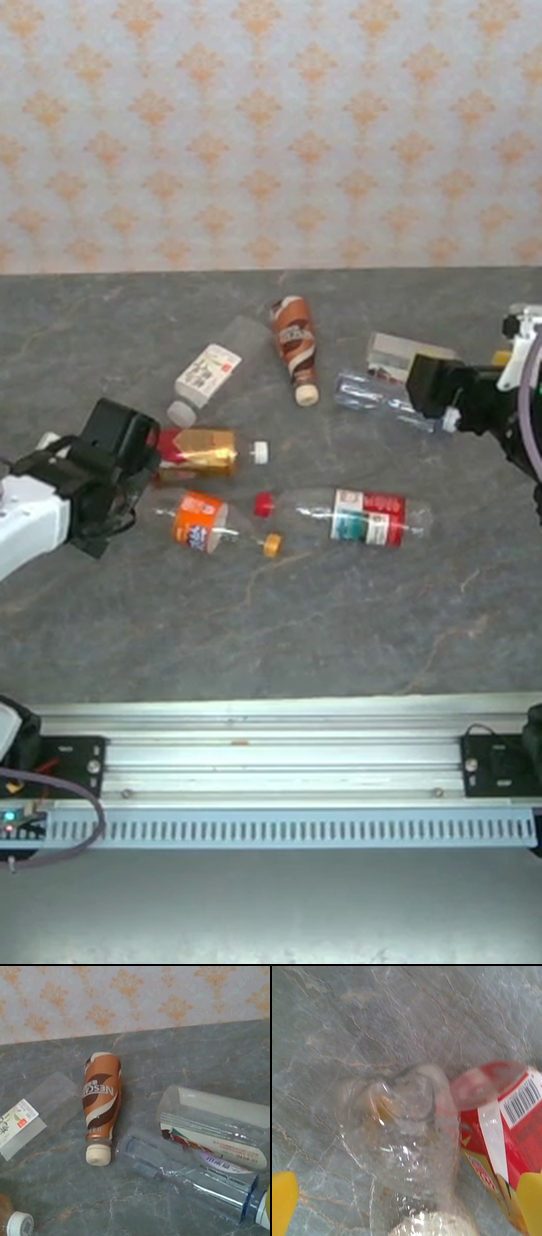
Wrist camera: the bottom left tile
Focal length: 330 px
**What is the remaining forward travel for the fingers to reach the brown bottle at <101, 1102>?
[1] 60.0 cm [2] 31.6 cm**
[2]

